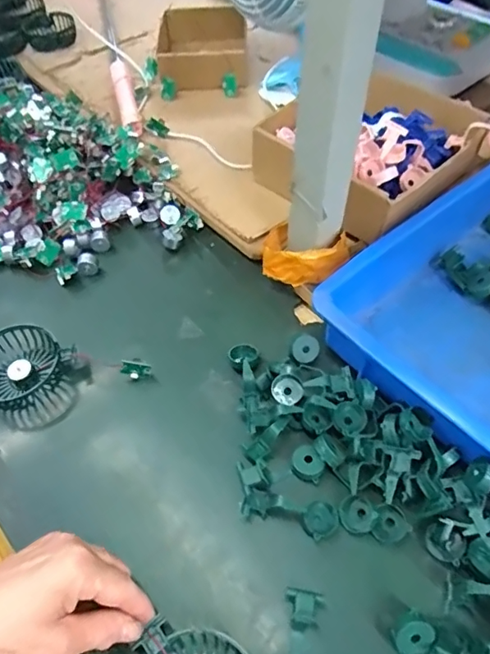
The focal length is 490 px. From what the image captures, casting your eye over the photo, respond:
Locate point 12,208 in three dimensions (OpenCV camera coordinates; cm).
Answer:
(-28.6, -14.5, 59.9)

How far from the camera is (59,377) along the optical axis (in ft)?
1.595

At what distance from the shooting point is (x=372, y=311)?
1.677 ft

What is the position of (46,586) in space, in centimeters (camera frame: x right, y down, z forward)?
(-12.2, 16.0, 29.0)

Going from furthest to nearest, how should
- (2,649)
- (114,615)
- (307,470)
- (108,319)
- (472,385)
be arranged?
(108,319) > (472,385) > (307,470) > (114,615) > (2,649)

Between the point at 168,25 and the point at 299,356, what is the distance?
0.641 metres

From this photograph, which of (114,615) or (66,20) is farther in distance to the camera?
(66,20)

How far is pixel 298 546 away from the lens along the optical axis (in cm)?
39.1

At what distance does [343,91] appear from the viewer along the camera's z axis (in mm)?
393

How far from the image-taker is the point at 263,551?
39.2 centimetres

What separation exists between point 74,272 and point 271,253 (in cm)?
22.9

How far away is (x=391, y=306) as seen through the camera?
0.515m

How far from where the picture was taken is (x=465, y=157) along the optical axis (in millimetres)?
550

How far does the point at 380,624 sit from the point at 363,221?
36.7cm

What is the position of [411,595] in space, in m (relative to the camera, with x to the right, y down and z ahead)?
(0.124, 0.200, 0.363)

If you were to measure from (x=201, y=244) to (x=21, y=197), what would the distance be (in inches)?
9.06

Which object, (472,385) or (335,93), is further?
(472,385)

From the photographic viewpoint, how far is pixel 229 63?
2.429 feet

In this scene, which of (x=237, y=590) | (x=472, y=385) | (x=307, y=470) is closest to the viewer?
(x=237, y=590)

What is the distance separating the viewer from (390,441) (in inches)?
16.37

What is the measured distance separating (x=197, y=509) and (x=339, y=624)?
0.457ft

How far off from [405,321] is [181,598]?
33.1 centimetres

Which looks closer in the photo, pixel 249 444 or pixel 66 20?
pixel 249 444
